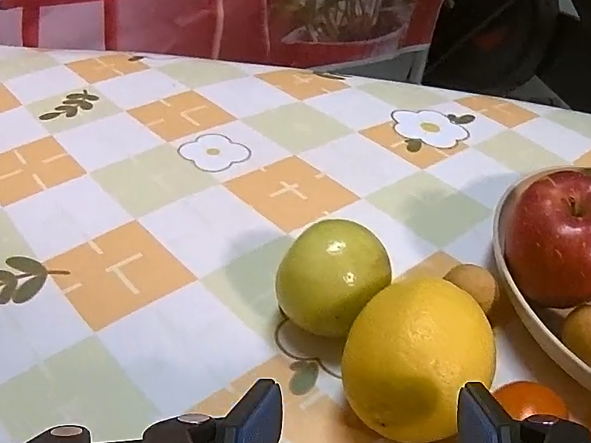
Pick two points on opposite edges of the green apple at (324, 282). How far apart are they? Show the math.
Actual span ≈ 4.7 cm
Edges: (293, 322), (368, 229)
Span in pixels = √((368 − 293)² + (322 − 229)²) = 119 px
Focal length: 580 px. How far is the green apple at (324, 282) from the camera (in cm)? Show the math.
Depth = focal length × actual span ÷ span in pixels = 580 × 4.7 ÷ 119 = 22.9 cm
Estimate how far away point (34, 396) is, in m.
0.192
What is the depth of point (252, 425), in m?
0.117
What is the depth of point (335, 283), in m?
0.217
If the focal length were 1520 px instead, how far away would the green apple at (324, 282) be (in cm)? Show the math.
Depth = focal length × actual span ÷ span in pixels = 1520 × 4.7 ÷ 119 = 60.0 cm
